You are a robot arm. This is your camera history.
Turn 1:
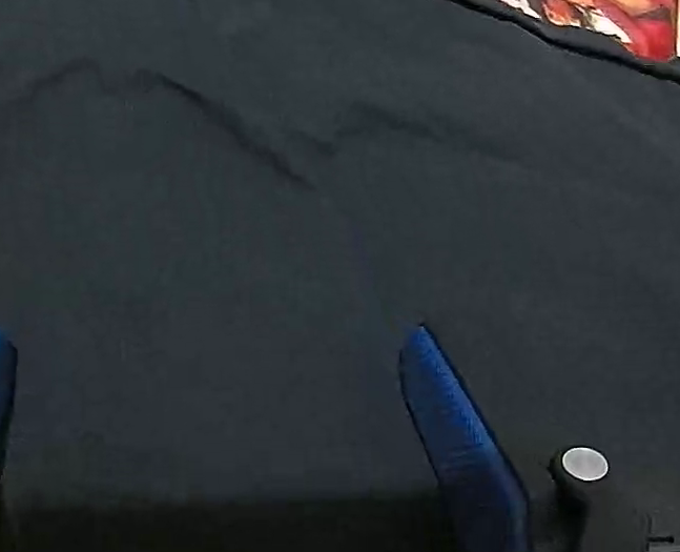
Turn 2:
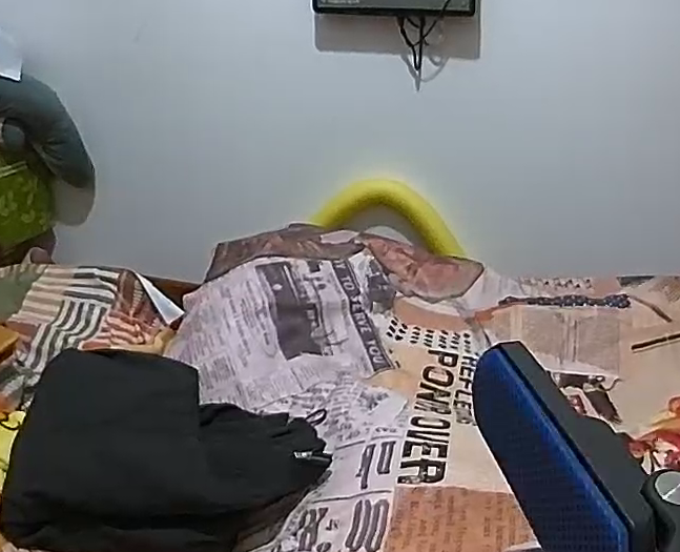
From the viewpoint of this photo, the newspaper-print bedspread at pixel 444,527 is 512 mm away.
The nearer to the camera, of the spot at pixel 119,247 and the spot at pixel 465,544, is the spot at pixel 465,544.
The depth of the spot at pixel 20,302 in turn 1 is 117 mm.
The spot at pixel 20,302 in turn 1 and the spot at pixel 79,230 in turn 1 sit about 19 mm from each other.
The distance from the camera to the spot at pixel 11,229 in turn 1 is 122 mm.
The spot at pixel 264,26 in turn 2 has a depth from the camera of 1542 mm.
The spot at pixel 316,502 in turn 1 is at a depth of 112 mm.
